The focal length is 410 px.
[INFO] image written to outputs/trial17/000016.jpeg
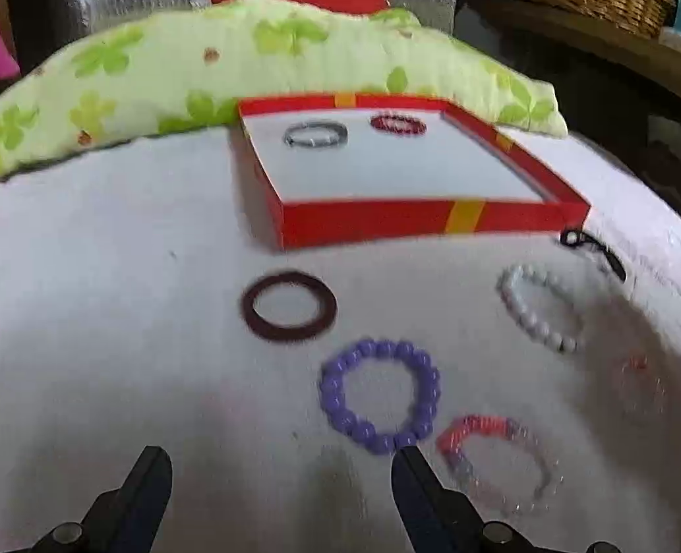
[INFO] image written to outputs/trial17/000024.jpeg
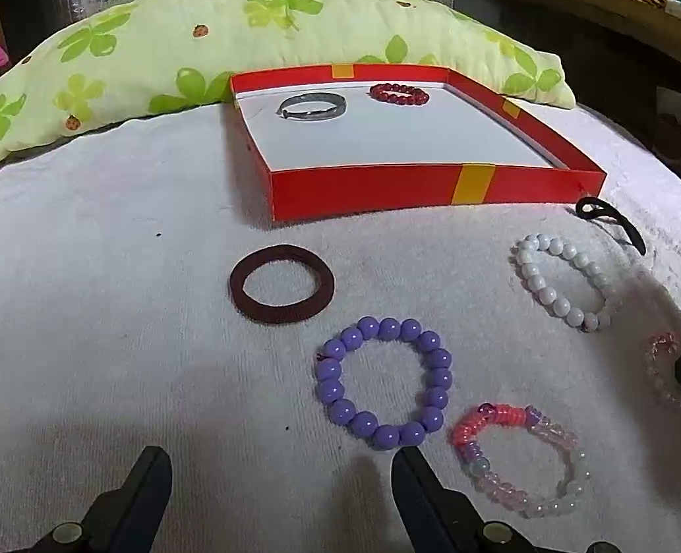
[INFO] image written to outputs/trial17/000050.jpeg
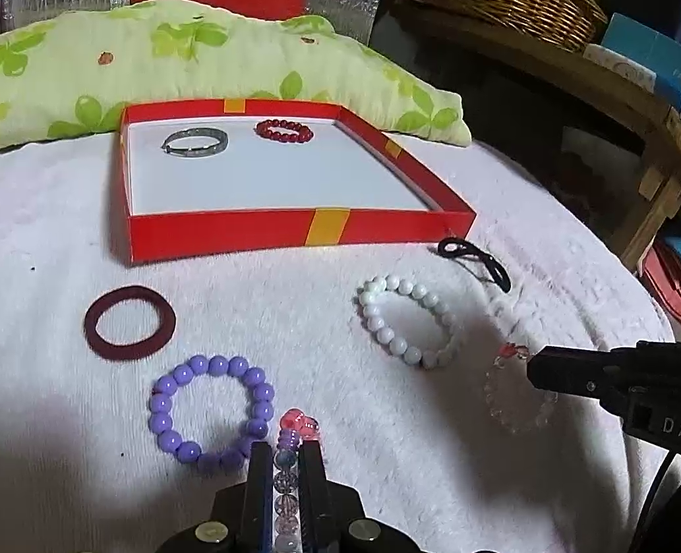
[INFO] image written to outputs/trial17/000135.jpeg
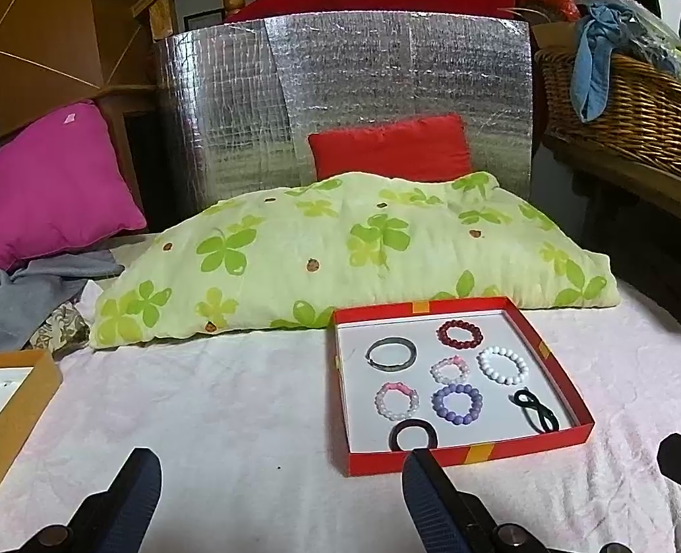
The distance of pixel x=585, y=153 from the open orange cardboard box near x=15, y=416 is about 1208 millimeters.
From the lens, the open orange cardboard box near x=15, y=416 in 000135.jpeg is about 370 millimeters away.
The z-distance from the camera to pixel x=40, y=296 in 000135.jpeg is 579 millimeters.
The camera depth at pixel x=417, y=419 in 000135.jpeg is 397 millimeters.
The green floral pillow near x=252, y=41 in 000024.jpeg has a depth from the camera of 392 millimeters.
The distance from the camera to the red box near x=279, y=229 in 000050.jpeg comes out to 253 millimeters.
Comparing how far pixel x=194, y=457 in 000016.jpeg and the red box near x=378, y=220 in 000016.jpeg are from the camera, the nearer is pixel x=194, y=457 in 000016.jpeg.
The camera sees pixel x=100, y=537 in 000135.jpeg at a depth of 60 millimeters.
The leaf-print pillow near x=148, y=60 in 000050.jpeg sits 382 millimeters from the camera.
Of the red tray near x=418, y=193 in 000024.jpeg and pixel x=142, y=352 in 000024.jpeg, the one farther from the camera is the red tray near x=418, y=193 in 000024.jpeg.
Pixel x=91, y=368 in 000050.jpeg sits 161 millimeters from the camera.
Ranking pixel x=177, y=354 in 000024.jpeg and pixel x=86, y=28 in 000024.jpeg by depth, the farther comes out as pixel x=86, y=28 in 000024.jpeg.
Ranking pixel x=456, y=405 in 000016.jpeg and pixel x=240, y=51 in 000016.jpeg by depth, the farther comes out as pixel x=240, y=51 in 000016.jpeg.
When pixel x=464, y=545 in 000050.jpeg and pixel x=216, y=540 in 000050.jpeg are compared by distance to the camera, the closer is pixel x=216, y=540 in 000050.jpeg.
